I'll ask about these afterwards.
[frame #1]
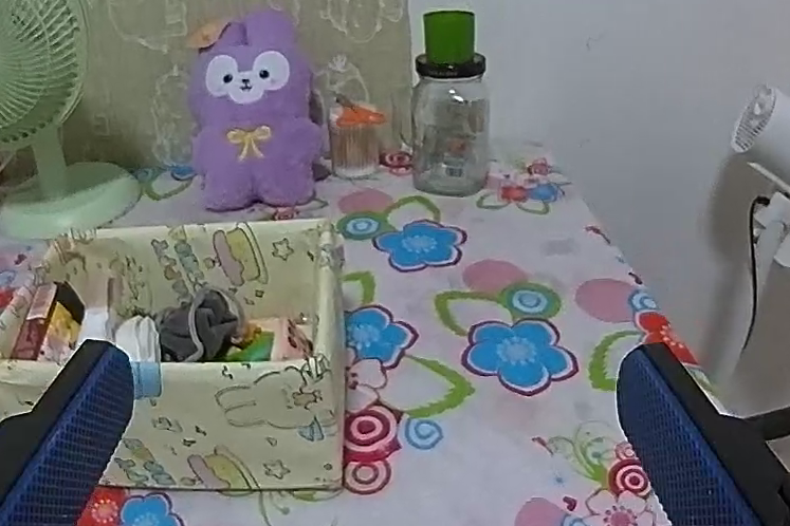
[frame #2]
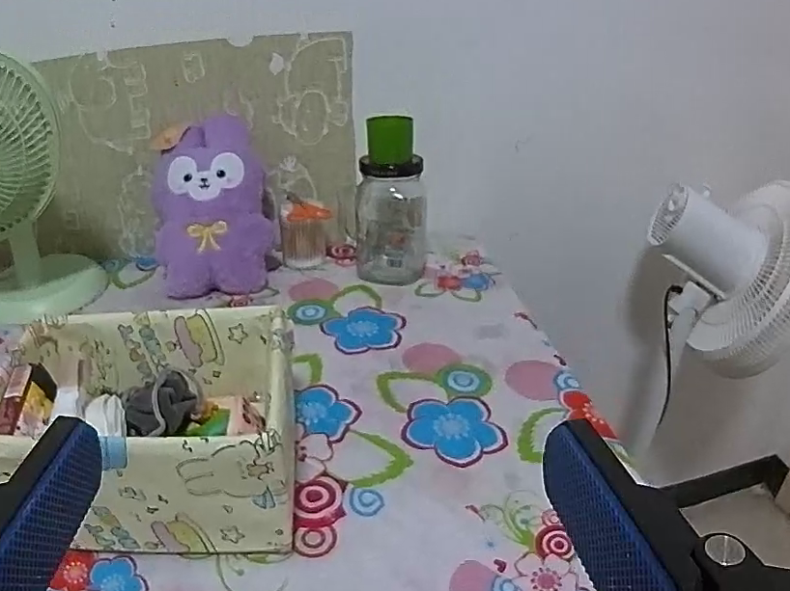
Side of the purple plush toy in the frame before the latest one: left.
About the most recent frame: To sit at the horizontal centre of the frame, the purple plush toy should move right.
